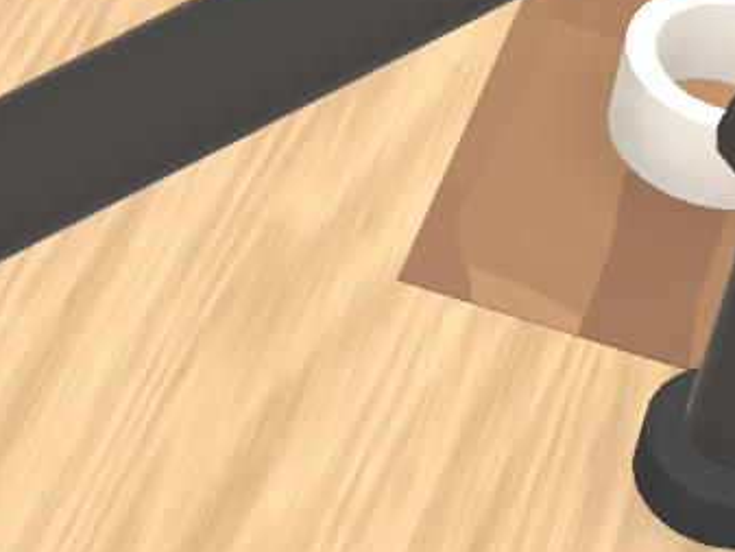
Which of these two is further from the camera: pixel (681, 478), pixel (360, 94)? -> Pixel (360, 94).
At what distance from the camera does pixel (330, 90) appear in inches? -> 25.3 inches.
Quick check: how far is pixel (681, 478) from pixel (360, 94) in inches? -> 10.9 inches.
How far is pixel (587, 548) from pixel (707, 173) in inches? -> 8.2 inches.
How far is pixel (723, 398) from where the picture was taken in inches? -> 33.9 inches.
Find the depth of pixel (42, 461). Use inches. -> 35.3 inches.
Could you estimate how far pixel (587, 548) is from the camera in inches? -> 35.2 inches.
